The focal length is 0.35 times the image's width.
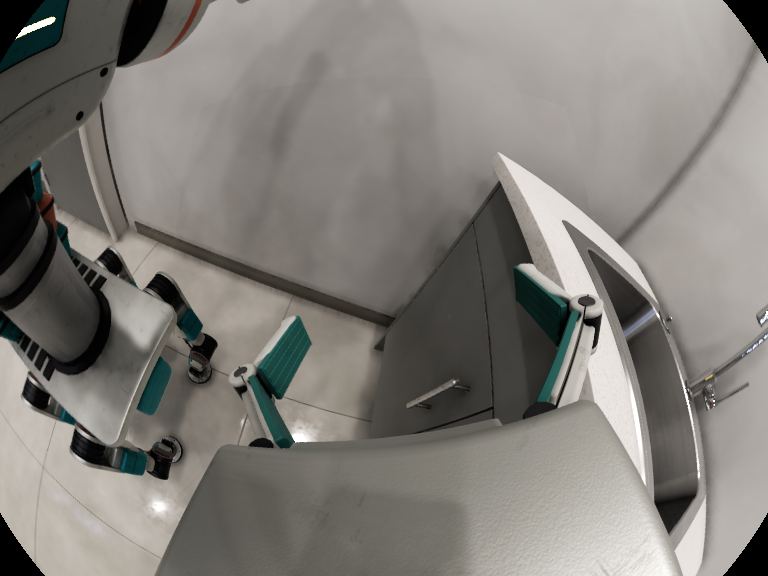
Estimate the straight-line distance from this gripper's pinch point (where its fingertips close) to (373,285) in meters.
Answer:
0.874

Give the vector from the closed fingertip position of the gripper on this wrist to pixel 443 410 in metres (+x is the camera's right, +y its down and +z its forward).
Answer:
(0.093, 0.208, 0.270)

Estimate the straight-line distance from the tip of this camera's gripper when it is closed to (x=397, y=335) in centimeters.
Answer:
72.6

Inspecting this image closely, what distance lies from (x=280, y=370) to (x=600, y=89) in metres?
0.827

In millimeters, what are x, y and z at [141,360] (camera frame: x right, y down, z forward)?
(-425, 127, 322)

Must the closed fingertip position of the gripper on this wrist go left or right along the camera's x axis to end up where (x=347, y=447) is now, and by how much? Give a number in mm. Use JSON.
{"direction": "left", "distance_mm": 23}

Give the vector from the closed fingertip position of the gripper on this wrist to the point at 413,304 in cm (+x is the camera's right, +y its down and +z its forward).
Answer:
(7.8, 3.9, 66.3)

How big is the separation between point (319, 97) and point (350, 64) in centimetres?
11.7

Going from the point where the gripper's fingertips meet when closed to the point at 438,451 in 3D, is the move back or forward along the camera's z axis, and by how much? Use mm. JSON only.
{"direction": "back", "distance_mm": 127}

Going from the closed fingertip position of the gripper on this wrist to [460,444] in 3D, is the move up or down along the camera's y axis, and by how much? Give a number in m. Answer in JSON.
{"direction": "down", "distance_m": 0.017}

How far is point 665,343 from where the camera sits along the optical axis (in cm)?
36.4

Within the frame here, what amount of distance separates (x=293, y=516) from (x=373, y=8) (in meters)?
0.722

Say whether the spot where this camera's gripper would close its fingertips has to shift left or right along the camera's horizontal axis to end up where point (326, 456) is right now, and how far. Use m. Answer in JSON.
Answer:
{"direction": "left", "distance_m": 0.027}

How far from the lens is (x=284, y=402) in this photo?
87.5 cm

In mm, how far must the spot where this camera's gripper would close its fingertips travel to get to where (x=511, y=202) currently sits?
320

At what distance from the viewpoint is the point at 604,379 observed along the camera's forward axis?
17.2 centimetres

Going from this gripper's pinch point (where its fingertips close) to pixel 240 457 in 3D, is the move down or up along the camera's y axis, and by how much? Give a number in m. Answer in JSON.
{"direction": "down", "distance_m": 0.029}

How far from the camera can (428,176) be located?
0.674m

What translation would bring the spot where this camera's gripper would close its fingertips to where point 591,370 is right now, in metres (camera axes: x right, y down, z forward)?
(0.161, 0.057, 0.000)

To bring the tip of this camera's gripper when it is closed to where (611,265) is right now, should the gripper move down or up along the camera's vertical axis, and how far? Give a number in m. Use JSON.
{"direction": "up", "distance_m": 0.056}
